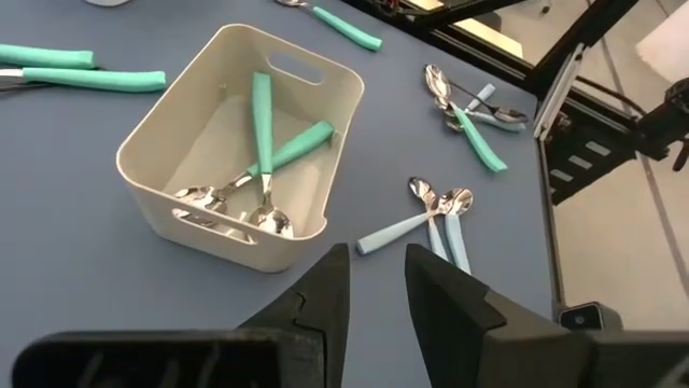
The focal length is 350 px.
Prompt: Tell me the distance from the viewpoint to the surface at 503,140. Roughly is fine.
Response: 50 cm

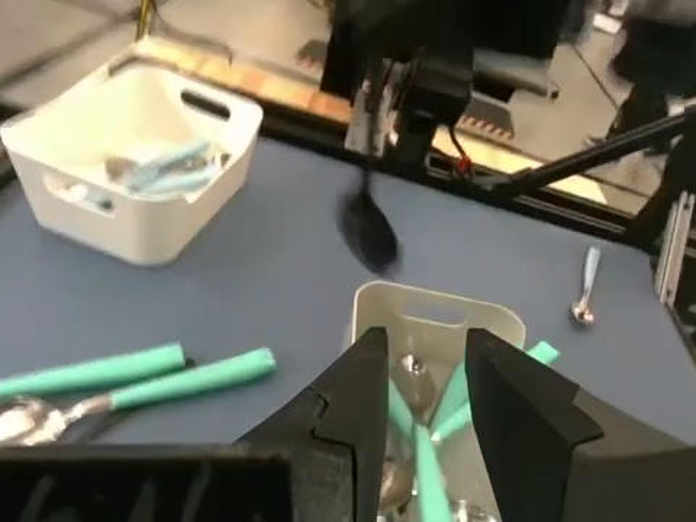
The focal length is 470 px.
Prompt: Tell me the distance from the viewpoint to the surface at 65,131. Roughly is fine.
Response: 43 cm

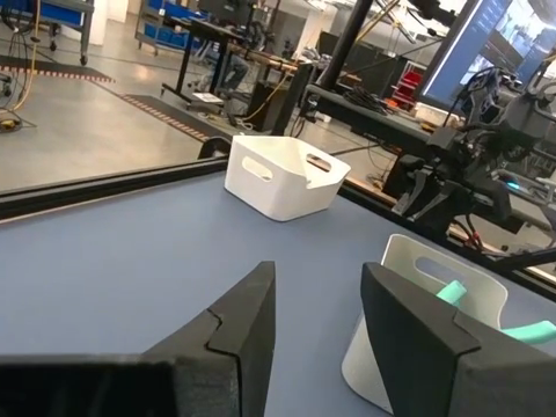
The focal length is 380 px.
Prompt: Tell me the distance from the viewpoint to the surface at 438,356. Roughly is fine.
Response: 6 cm

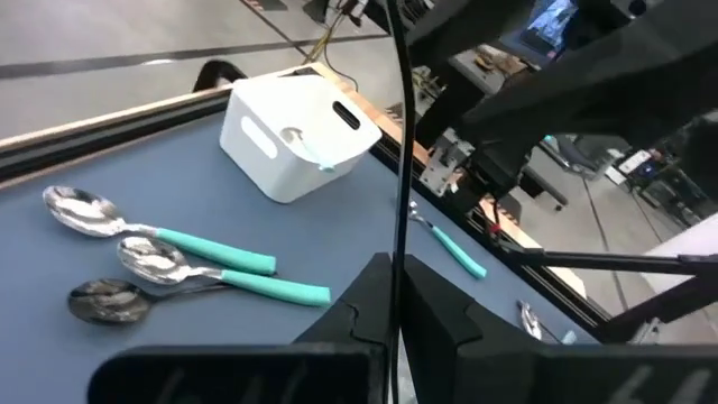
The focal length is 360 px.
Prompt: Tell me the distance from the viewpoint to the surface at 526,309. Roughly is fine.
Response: 58 cm

